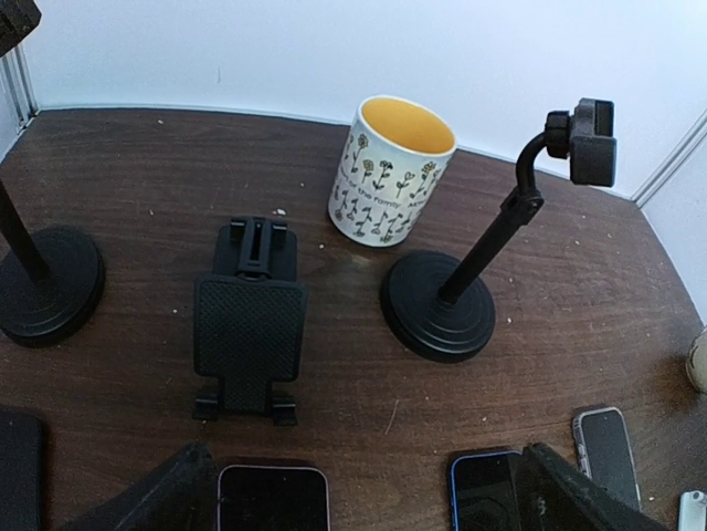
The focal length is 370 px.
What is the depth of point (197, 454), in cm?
8.5
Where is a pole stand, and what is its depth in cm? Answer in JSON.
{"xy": [42, 310], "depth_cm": 21.1}
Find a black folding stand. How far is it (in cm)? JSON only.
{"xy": [435, 299], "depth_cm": 32.0}
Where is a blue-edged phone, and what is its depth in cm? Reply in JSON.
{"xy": [482, 476], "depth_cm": 24.9}
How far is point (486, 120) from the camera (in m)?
0.520
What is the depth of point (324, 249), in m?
0.342
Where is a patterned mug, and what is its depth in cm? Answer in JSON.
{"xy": [399, 149], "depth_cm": 26.3}
